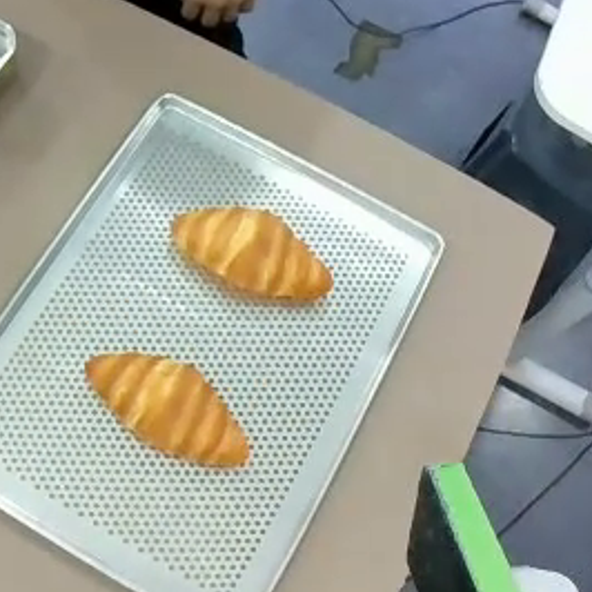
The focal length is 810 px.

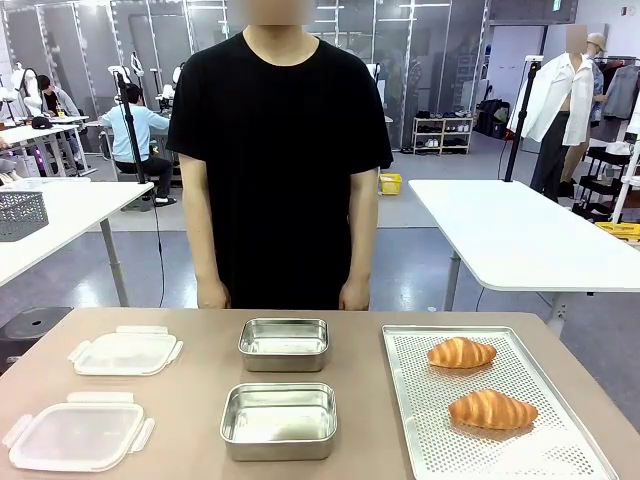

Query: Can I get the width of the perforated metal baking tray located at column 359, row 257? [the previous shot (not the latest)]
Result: 0.309 m
